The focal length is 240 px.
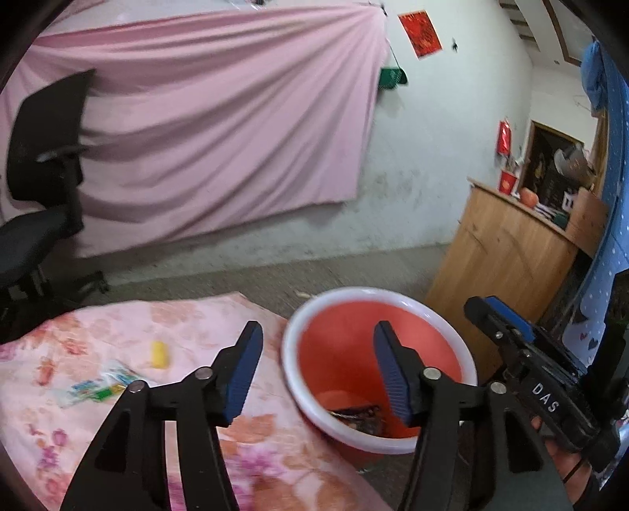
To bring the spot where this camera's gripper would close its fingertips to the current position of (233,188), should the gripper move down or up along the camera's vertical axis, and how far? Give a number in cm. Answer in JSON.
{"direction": "up", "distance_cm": 34.3}

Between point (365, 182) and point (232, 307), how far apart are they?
3.878ft

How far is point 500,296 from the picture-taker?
57.0cm

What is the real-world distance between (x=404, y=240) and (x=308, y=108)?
124.8 cm

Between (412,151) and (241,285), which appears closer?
(241,285)

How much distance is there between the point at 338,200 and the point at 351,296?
86.0 cm

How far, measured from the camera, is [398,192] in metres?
1.456

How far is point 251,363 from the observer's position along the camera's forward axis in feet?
0.308

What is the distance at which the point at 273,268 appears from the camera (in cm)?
127.4

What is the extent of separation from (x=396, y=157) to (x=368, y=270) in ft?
2.364

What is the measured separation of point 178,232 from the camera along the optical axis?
0.874 metres

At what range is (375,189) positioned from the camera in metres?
1.354

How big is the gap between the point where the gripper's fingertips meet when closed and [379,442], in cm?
16.3

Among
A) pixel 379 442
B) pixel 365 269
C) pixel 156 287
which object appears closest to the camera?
pixel 379 442

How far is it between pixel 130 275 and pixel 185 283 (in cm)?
29.5

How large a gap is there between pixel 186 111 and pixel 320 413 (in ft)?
3.119

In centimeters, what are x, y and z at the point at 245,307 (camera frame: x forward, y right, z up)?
(33.6, -10.0, -6.0)

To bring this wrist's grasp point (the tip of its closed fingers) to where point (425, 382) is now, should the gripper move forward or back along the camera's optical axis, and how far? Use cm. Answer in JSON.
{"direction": "back", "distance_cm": 6.3}

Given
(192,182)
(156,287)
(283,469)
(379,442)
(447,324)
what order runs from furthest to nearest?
(156,287) > (192,182) > (447,324) > (379,442) > (283,469)

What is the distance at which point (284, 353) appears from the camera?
27.1cm

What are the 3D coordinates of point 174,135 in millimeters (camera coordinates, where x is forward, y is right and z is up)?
(680, -512, 473)

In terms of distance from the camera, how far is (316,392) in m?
0.488

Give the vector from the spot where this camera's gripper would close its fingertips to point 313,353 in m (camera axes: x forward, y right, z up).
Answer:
(0.223, -0.002, -0.100)

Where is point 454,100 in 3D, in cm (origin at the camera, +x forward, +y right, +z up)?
(124.3, 102.1, 121.6)

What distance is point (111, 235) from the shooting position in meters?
0.714

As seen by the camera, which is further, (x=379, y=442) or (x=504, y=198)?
(x=504, y=198)

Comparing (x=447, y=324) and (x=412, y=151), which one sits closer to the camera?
(x=447, y=324)
